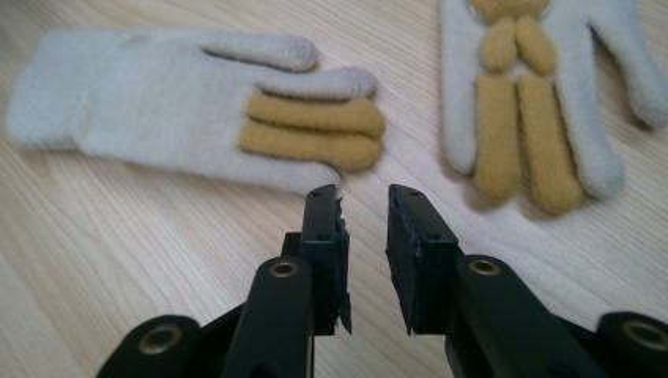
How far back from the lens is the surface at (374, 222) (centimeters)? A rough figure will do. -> 16cm
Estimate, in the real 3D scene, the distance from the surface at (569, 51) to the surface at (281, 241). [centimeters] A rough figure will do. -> 17cm
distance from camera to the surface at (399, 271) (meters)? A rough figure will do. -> 0.09m
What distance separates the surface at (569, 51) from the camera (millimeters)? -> 167mm
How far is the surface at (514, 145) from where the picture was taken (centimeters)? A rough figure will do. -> 15cm
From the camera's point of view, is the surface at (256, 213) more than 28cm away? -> nope
